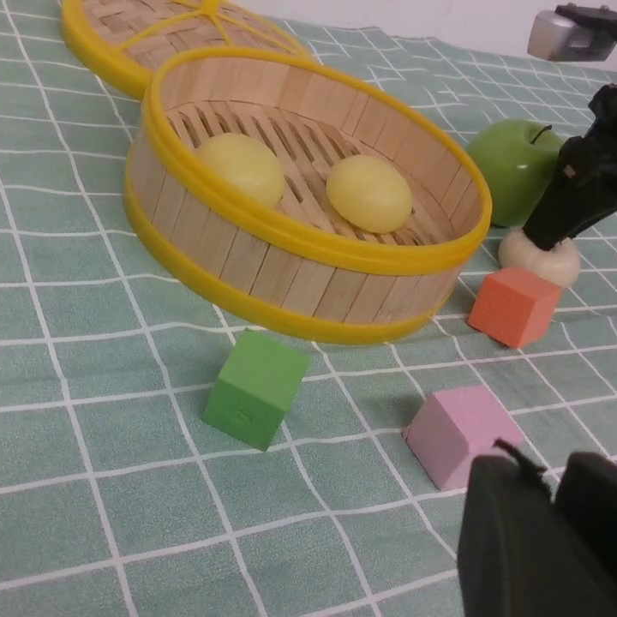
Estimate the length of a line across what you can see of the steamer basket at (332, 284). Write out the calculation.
True size ~ 19.6 cm
Opposite edges: (138, 131), (463, 266)
Size in the image = sqrt((463 - 138)**2 + (266 - 131)**2) = 352 px
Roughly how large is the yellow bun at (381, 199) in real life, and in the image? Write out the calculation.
True size ~ 5.6 cm
Opposite edges: (329, 173), (411, 214)
Size in the image = sqrt((411 - 329)**2 + (214 - 173)**2) = 92 px
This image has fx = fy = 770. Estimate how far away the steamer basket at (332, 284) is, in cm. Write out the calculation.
Distance from the camera = focal length * true size / size in the image = 770 * 19.6 / 352 = 42.9 cm
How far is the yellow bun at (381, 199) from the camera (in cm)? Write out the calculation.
Distance from the camera = focal length * true size / size in the image = 770 * 5.6 / 92 = 46.9 cm
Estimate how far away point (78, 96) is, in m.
0.530
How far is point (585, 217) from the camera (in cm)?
49.2
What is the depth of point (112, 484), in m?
0.312
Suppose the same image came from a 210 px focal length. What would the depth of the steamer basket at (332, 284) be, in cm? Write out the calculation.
Distance from the camera = focal length * true size / size in the image = 210 * 19.6 / 352 = 11.7 cm
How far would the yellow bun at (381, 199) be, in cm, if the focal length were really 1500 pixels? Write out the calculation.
Distance from the camera = focal length * true size / size in the image = 1500 * 5.6 / 92 = 91.3 cm
